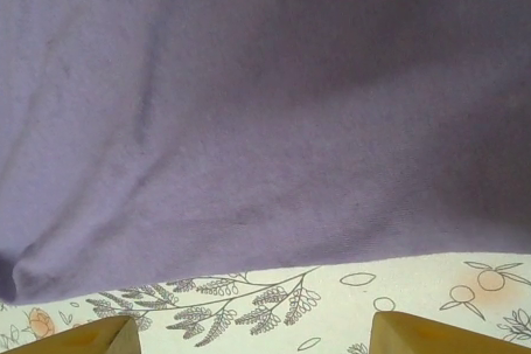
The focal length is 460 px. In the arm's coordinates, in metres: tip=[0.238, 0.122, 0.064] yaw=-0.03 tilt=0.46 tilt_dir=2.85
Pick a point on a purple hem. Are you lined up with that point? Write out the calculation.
Purple hem: pixel (246, 231)
Where the gripper would land: (328, 226)
Gap right in the image ≈ -0.028 m
Gap up in the image ≈ -0.007 m
Image right, in the arm's axes = (cos(yaw), sin(yaw)) = (cos(-0.03), sin(-0.03)) = (1.000, -0.030)
Image up, in the arm's axes = (-sin(yaw), cos(yaw)) = (0.030, 1.000)
Move = gap right · image right + gap up · image up = -0.028 · (1.000, -0.030) + (-0.007) · (0.030, 1.000) = (-0.028, -0.006) m
Goal = tip + move = (0.238, 0.122) + (-0.028, -0.006) = (0.210, 0.116) m
Length of the move = √((-0.028)² + (-0.006)²) = 0.029 m
Lined up (within 0.02 m)? 0.029 ≥ 0.02, so no
